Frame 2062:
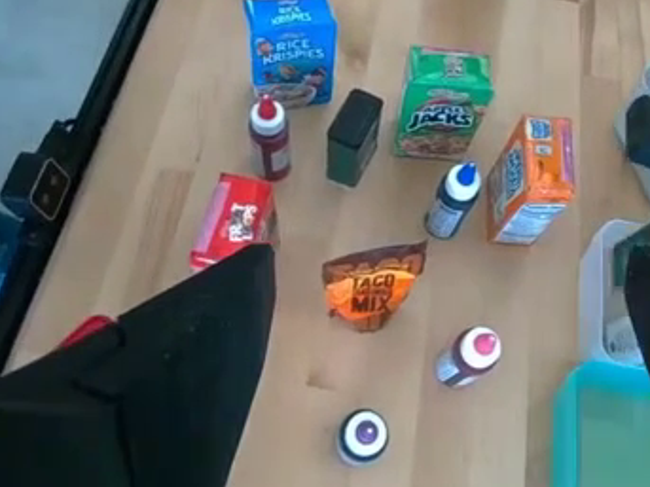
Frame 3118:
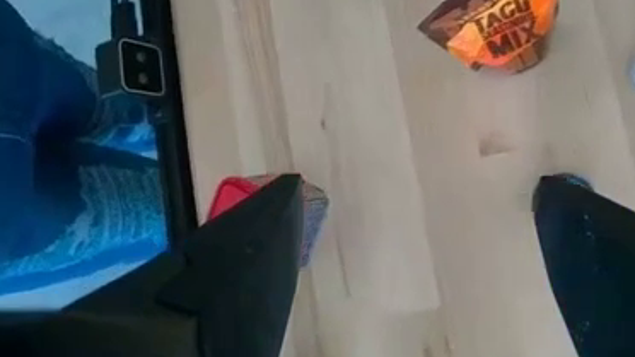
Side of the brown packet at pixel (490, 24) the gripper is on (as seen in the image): left
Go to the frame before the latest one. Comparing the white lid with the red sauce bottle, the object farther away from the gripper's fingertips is the red sauce bottle.
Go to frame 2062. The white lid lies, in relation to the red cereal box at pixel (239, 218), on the right side of it in the image.
